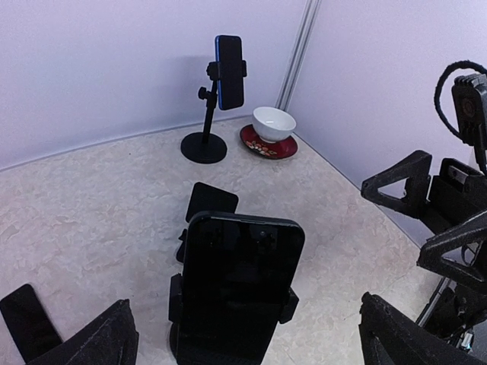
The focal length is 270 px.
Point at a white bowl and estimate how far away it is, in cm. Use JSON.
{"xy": [272, 123], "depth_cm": 71.8}
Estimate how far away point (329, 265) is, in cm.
46.7
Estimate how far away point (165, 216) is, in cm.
47.4
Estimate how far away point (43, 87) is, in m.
0.431
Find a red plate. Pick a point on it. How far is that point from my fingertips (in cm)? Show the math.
Where the fingertips would meet: pixel (247, 315), depth ≈ 9.4 cm
Red plate: pixel (281, 150), depth ≈ 69.4 cm
Forward = object depth − fingertip depth = 69.4 − 9.4 = 60.0 cm
Right of the fingertips ≈ 9.7 cm
Down from the fingertips ≈ -13.6 cm
Straight-line distance = √(forward² + right² + down²) = √(60.0² + 9.7² + (-13.6)²) = 62.3 cm
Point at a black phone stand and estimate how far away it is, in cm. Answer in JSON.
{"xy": [202, 147], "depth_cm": 63.1}
